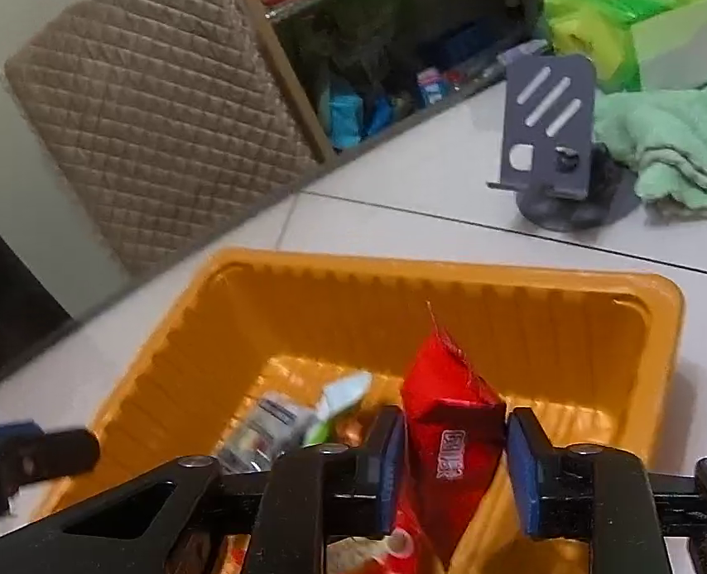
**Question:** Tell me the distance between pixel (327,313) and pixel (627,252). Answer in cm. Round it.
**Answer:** ~18 centimetres

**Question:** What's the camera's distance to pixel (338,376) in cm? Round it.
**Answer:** ~36 centimetres

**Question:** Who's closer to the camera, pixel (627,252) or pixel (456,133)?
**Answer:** pixel (627,252)

